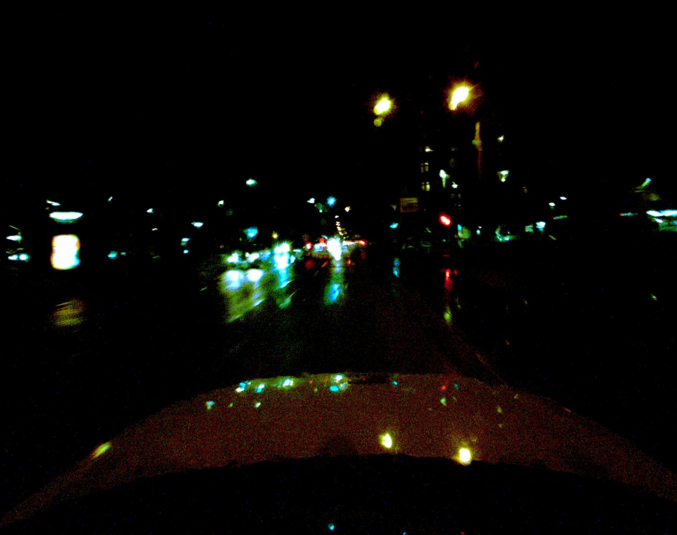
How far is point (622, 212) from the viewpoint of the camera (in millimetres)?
54635

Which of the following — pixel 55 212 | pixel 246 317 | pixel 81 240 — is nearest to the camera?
pixel 246 317

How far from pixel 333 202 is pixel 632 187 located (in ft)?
149

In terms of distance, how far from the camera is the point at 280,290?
1080 cm

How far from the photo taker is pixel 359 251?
3895 cm

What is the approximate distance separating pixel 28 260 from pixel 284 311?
142ft

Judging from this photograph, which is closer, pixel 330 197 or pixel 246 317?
pixel 246 317

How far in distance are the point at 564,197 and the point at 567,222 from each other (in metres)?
9.81

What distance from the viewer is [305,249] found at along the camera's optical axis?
27682 mm

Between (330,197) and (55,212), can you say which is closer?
(55,212)

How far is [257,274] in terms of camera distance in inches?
930

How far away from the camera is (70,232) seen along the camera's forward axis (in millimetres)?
19799

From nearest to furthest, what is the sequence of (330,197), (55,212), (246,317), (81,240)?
(246,317)
(81,240)
(55,212)
(330,197)

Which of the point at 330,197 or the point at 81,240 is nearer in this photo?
the point at 81,240

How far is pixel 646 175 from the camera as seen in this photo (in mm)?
53005

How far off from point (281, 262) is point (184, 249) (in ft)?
57.4

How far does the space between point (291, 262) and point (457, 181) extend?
4425cm

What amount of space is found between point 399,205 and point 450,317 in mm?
23301

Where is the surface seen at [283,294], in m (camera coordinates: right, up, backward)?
(-1.47, -0.72, -9.91)

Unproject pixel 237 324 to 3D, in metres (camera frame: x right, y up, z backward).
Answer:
(-1.82, -0.99, -6.71)

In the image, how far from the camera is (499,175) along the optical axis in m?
58.8

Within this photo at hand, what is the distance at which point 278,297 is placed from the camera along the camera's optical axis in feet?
30.7

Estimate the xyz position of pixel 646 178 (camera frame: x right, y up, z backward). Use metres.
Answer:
(47.56, 13.37, -52.83)
